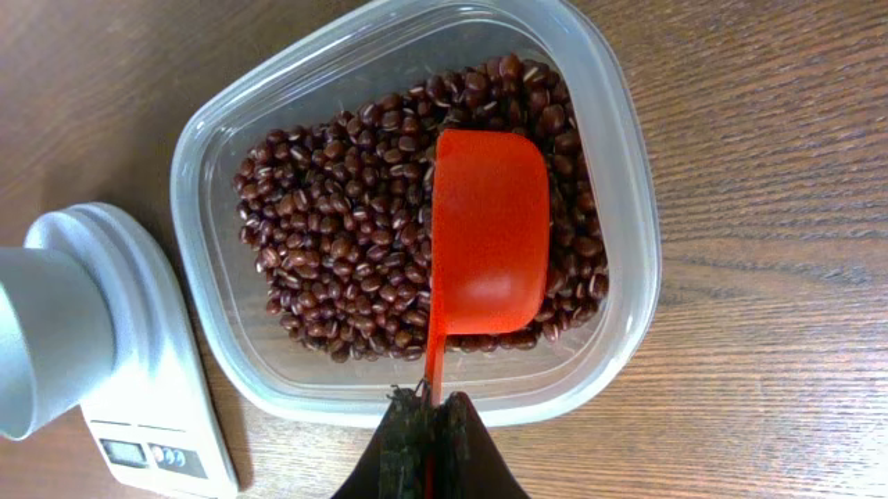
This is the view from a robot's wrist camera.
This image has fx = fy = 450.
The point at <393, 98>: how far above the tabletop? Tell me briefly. Relative to the tabletop, the height of the point at <393, 98> is 4.5cm.
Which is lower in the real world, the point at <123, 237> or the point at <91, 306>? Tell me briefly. The one that's lower is the point at <123, 237>.
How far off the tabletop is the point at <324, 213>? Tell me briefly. Measured up from the tabletop, the point at <324, 213> is at 5.2cm.
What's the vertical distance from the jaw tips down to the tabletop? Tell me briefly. To bring its tips level with the tabletop, the hand must descend 10.1cm.
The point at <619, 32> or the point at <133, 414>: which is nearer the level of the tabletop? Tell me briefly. Of the point at <619, 32> and the point at <133, 414>, the point at <619, 32> is lower.
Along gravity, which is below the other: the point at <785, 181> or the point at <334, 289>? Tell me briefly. The one that's lower is the point at <785, 181>.
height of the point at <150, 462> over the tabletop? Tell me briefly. Measured up from the tabletop, the point at <150, 462> is at 1.7cm.
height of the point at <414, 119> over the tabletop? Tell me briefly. Relative to the tabletop, the height of the point at <414, 119> is 4.4cm.
